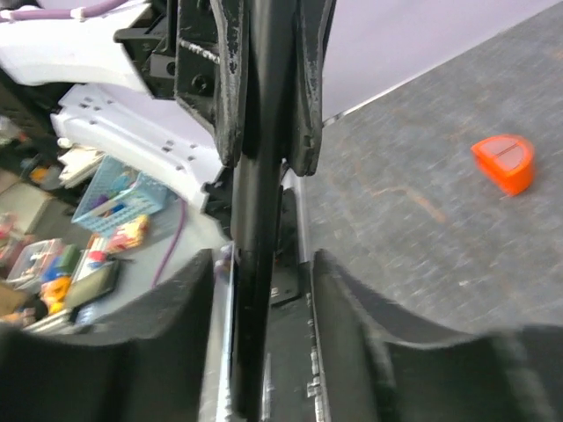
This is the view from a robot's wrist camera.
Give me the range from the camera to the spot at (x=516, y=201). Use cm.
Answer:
39.4 cm.
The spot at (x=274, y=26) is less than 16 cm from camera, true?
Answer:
Yes.
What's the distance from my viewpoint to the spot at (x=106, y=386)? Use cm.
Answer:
5.9 cm.
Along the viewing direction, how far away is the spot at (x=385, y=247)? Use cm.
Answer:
44.5 cm.
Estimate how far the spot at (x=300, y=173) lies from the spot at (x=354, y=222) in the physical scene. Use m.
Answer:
0.396 m.
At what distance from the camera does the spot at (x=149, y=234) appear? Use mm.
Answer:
779 mm.
